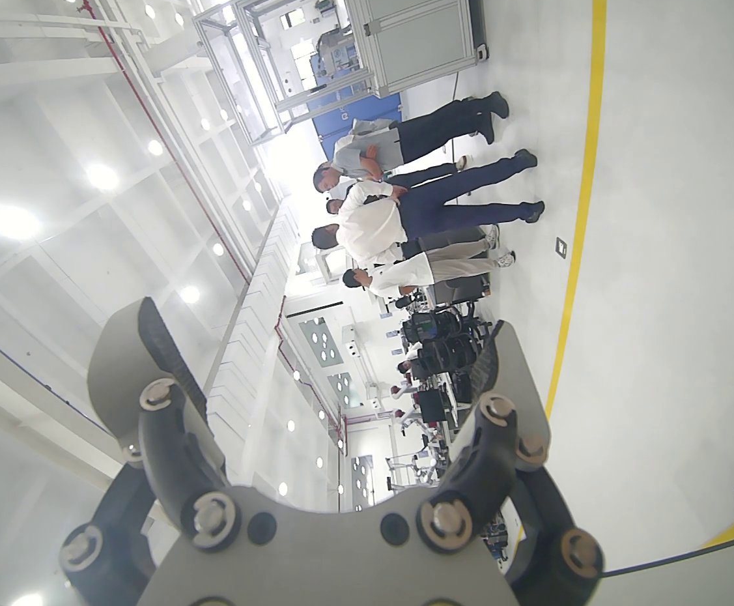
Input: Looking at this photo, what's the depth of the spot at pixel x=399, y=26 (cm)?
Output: 209.1 centimetres from the camera.
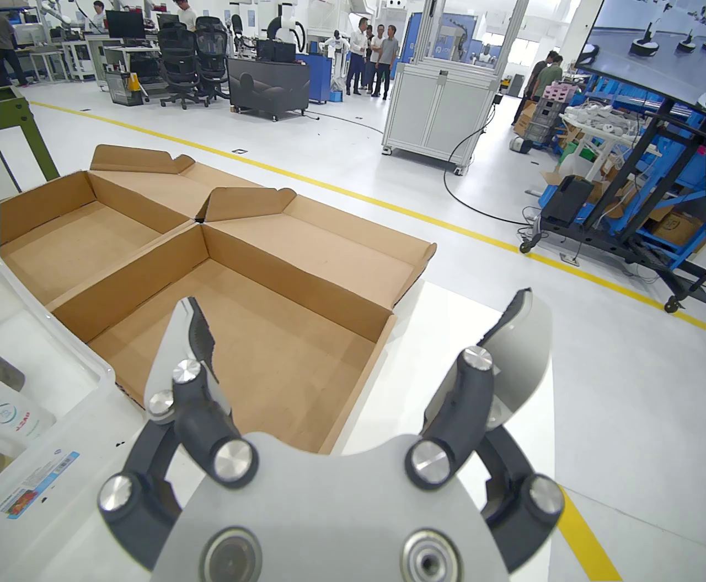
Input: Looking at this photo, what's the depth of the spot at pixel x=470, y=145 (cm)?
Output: 248.8 centimetres from the camera.
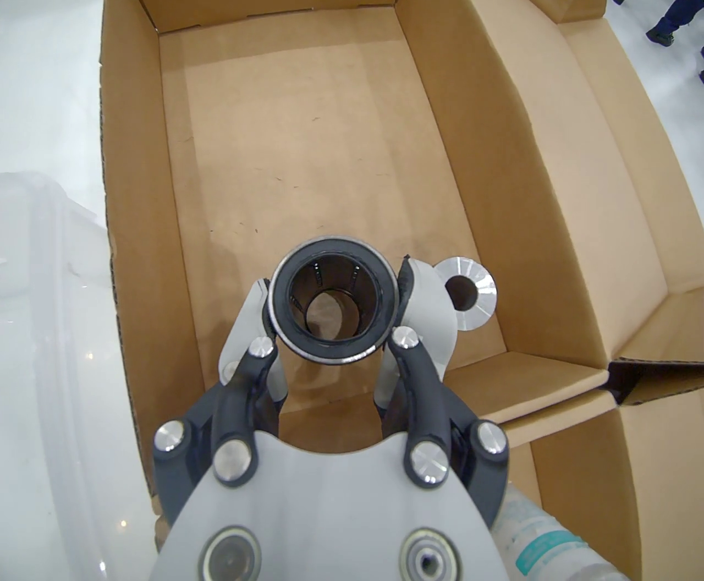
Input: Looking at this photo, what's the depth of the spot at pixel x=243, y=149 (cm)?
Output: 18.7 centimetres from the camera.
